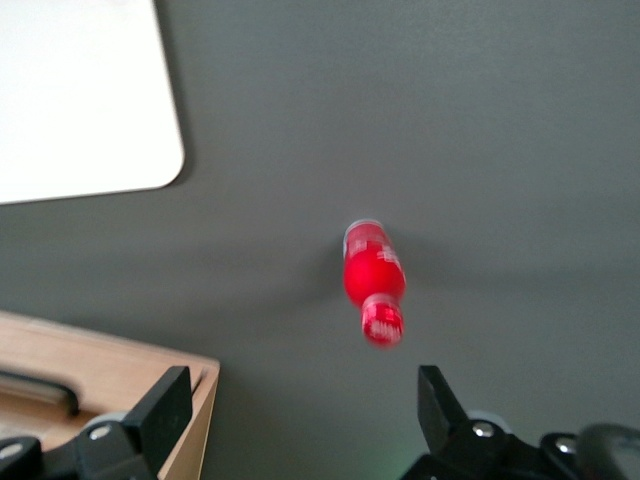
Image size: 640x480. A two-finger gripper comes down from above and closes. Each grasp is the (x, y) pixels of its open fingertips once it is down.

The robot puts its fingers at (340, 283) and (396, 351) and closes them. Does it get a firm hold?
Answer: Yes

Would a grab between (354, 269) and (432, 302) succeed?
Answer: No

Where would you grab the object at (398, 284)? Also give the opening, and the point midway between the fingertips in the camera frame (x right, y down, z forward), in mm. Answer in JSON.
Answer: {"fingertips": [[349, 335], [411, 289]], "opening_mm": 55, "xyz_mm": [38, 50, 266]}

